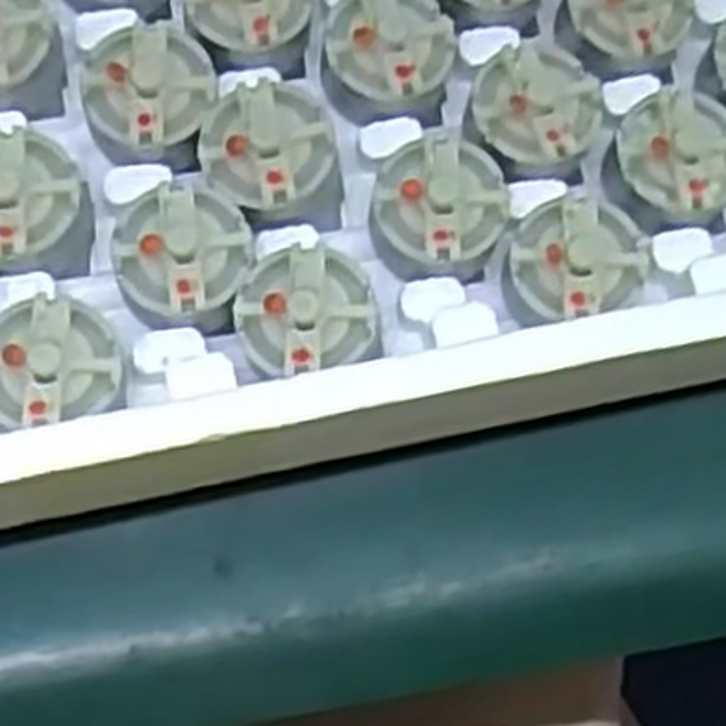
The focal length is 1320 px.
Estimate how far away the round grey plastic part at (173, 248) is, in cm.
29.9
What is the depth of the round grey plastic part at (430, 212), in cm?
30.9
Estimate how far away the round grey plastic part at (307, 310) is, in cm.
29.9
